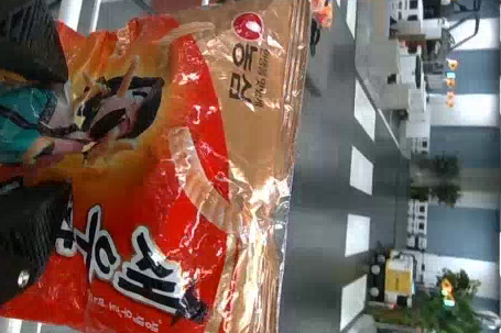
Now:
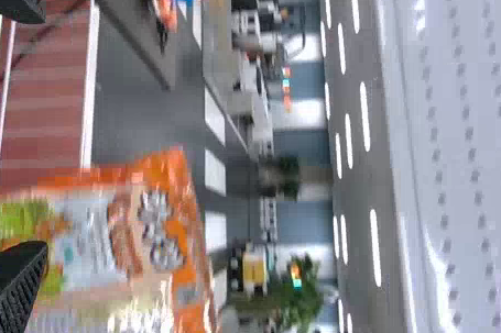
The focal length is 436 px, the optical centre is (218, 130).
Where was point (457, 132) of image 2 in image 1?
out of view
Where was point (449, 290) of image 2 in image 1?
out of view
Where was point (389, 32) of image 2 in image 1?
out of view
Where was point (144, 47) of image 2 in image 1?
hidden
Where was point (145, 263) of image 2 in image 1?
out of view
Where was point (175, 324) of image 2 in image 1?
out of view
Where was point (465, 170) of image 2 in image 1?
out of view
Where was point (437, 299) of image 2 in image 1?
out of view
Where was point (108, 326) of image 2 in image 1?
out of view
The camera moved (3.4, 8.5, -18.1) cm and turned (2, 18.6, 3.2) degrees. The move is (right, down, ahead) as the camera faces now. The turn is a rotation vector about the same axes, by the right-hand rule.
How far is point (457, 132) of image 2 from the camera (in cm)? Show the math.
In image 1: out of view, so can't triangulate
Depth ≈ 31.5 cm
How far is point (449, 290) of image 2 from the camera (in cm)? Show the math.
In image 1: out of view, so can't triangulate
Depth ≈ 29.2 cm
